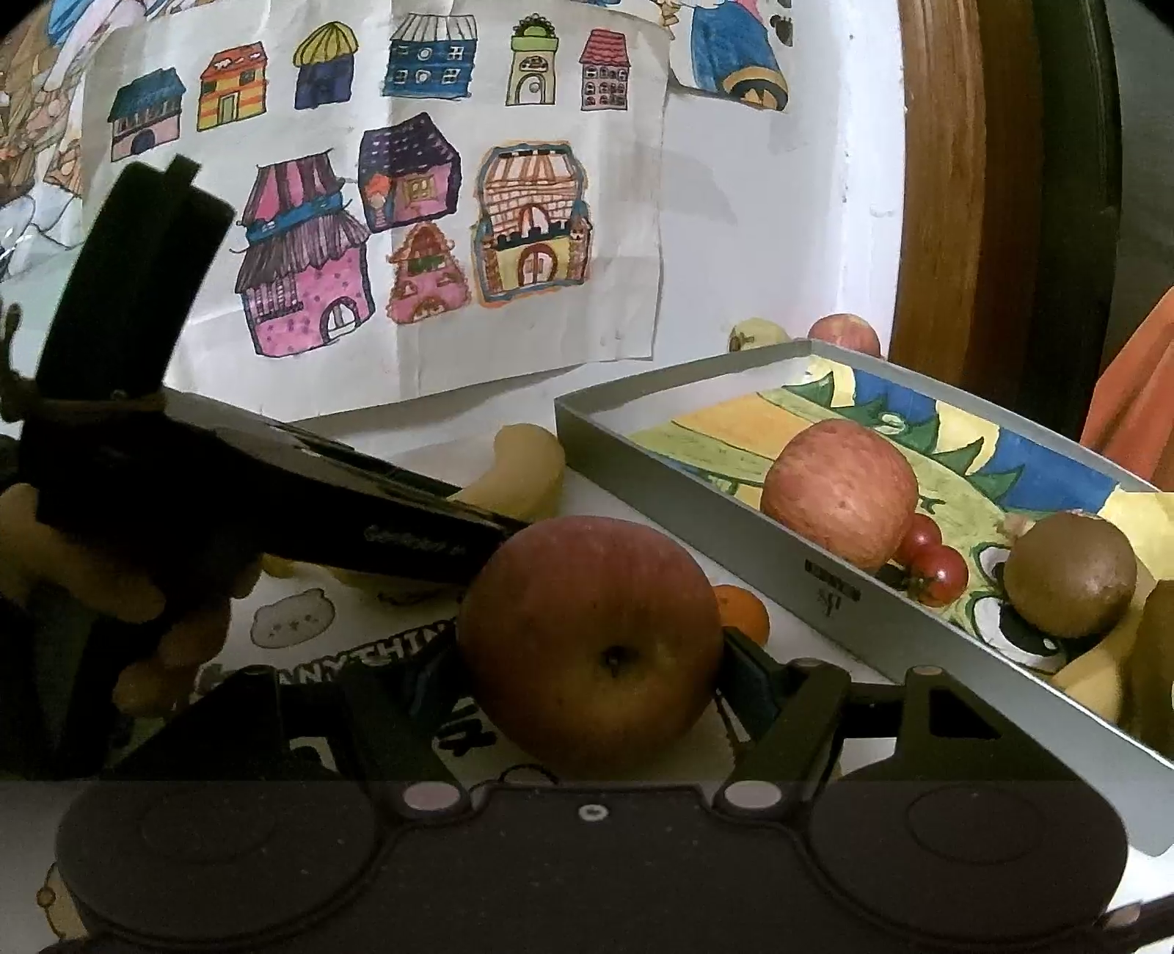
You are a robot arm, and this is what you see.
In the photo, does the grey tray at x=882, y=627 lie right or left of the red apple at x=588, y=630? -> Right.
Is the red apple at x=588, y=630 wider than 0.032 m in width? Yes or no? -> Yes.
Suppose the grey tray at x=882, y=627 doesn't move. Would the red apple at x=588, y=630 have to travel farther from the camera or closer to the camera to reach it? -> Farther.
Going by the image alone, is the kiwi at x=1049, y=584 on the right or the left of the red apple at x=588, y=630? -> Right.
